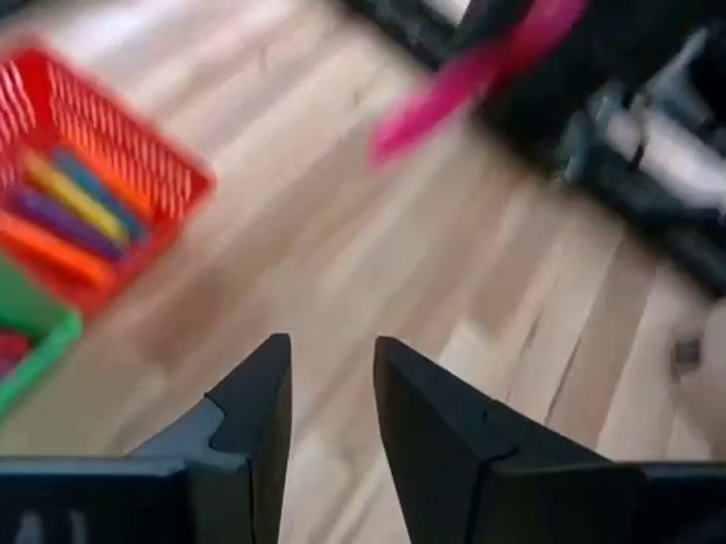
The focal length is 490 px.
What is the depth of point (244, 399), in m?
0.07
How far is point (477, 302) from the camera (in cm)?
38.4
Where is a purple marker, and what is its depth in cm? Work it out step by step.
Position in the image: (32, 204)
Edge pixels: (11, 195), (121, 253)
Span in pixels = √((121 − 11)² + (253 − 195)²) = 124 px
Actual span ≈ 7.9 cm
Distance from the camera = focal length × actual span / span in pixels = 490 × 7.9 / 124 = 31.2 cm
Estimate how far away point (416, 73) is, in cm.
47.9
